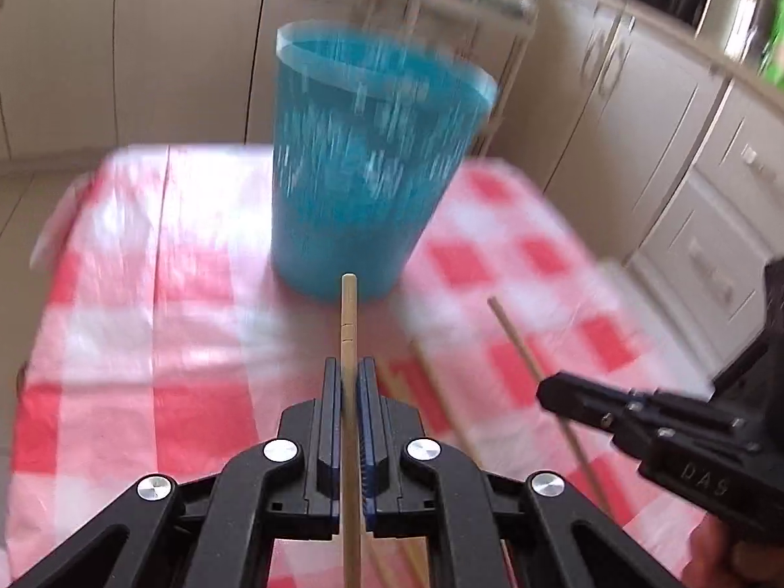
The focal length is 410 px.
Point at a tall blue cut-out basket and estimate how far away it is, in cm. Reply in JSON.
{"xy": [379, 120], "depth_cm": 17.8}
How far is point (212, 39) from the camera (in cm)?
84.8
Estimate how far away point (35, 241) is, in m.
0.779
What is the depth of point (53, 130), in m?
0.870
